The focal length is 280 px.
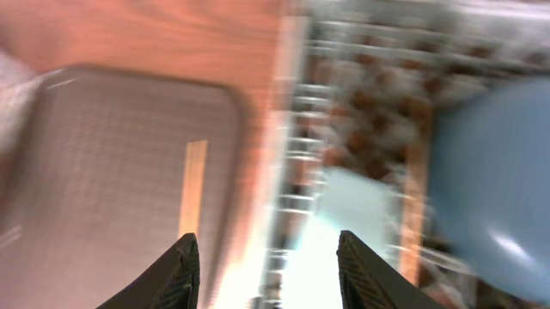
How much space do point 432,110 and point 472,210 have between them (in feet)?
0.439

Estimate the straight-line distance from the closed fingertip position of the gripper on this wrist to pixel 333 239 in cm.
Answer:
6.9

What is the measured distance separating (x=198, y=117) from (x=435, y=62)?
29.6 centimetres

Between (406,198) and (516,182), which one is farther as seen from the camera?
(406,198)

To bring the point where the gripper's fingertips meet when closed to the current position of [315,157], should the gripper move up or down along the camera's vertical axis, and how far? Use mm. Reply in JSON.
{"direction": "up", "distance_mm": 29}

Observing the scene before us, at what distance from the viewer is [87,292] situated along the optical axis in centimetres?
32.9

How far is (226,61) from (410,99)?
0.235 m

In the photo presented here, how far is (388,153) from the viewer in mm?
320

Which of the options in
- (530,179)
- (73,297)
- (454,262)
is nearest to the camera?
(530,179)

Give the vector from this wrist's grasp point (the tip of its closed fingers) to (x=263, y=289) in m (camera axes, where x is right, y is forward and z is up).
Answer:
(-0.007, 0.143, -0.082)

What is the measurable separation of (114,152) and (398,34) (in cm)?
38.4

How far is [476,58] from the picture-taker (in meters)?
0.323

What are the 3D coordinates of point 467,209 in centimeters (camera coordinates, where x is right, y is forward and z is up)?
(16.0, 22.6, -4.6)

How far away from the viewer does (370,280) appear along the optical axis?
6.4 cm

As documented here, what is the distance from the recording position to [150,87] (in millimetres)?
370

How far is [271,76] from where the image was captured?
1.181 ft

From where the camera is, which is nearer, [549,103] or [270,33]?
[549,103]

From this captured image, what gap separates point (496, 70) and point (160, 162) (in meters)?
0.413

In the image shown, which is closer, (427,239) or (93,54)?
(427,239)

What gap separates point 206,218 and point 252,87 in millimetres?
172

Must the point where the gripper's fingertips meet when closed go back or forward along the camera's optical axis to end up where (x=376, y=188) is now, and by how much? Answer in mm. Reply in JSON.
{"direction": "forward", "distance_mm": 83}

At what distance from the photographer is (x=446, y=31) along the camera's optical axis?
1.055 ft

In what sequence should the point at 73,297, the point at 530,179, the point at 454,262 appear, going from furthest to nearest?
the point at 73,297 → the point at 454,262 → the point at 530,179

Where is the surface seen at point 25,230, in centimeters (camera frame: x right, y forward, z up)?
(-31.2, 34.9, -9.8)

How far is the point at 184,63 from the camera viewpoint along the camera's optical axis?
0.375 meters

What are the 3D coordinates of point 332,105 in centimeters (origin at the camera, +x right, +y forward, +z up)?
(7.2, 33.5, 5.7)

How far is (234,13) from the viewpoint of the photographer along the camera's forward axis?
1.254 ft
